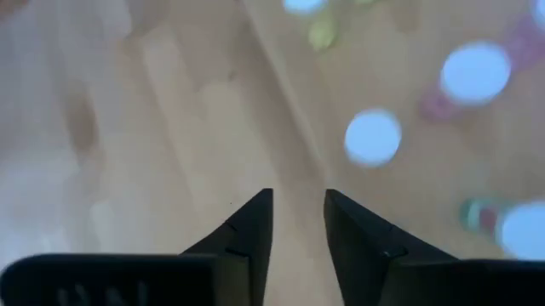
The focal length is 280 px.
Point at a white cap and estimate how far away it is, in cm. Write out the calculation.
Pixel: (373, 131)
Edge pixels: (348, 128), (399, 145)
Size in the image = sqrt((399 - 348)^2 + (145 - 128)^2) = 54 px
Actual size: about 2.6 cm
Distance from the camera = focal length * actual size / size in the image = 280 * 2.6 / 54 = 13.5 cm
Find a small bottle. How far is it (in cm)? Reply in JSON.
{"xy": [317, 20], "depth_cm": 21.3}
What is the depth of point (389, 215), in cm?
18.9
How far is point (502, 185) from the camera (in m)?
0.170
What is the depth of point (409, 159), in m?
0.187
